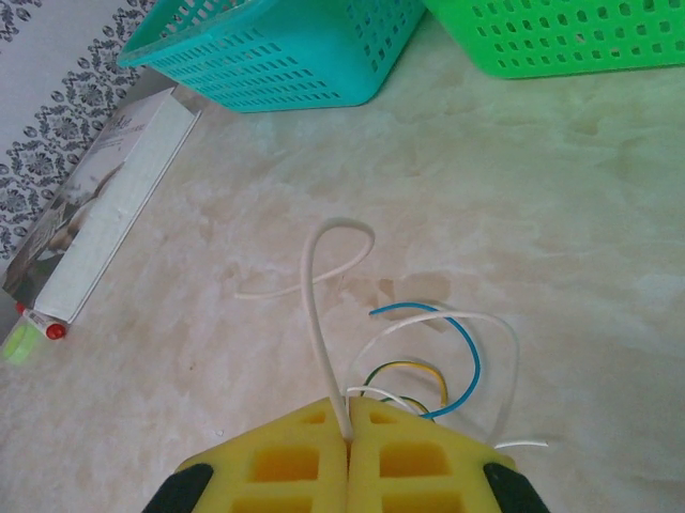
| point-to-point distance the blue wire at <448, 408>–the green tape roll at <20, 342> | 46.9 cm |
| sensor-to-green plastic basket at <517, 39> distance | 18.7 cm |
